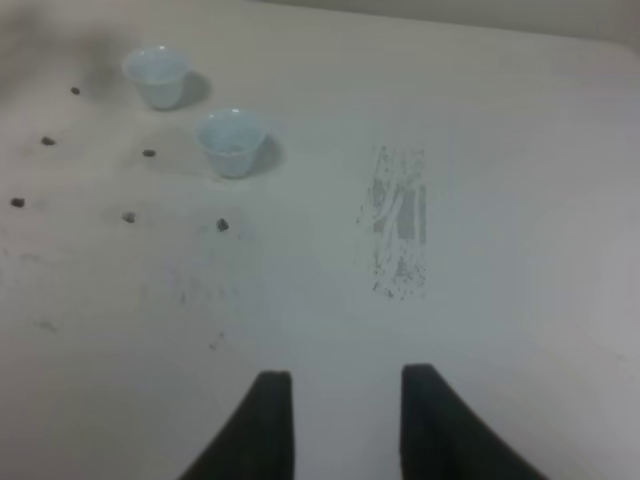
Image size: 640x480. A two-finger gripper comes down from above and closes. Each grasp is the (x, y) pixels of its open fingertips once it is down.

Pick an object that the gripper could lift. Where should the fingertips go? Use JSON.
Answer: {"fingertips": [[118, 94], [203, 81]]}

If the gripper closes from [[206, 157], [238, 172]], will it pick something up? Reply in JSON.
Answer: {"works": false, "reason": "too_narrow"}

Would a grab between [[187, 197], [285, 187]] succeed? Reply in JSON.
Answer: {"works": false, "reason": "slips"}

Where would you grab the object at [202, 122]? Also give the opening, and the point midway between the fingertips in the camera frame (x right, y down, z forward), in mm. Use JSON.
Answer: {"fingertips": [[185, 158], [278, 149]], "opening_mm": 82, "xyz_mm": [-78, -62, 447]}

